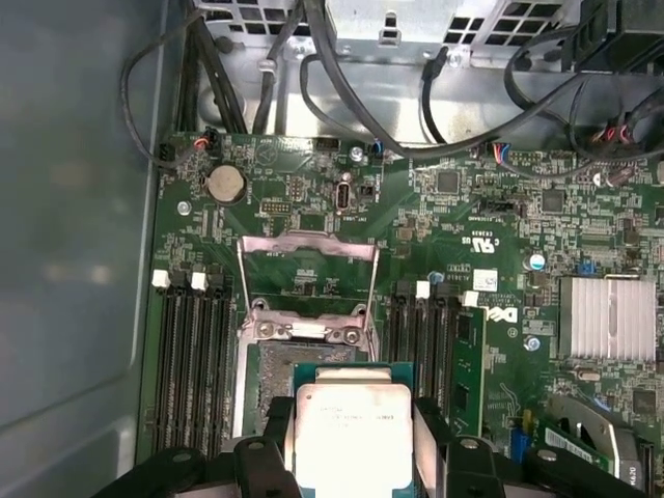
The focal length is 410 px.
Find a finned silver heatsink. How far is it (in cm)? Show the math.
Position in the image: (607, 315)
Edge pixels: (606, 358), (609, 279)
Apparent size = √((609 − 606)² + (358 − 279)²) = 79 px
True size ≈ 4.0 cm
Distance from the camera = focal length × true size / apparent size = 410 × 4.0 / 79 = 20.8 cm
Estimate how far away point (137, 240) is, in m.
0.218
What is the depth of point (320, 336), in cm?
21.9
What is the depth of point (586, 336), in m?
0.208
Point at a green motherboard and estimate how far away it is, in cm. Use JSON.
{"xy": [478, 244], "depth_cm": 22.5}
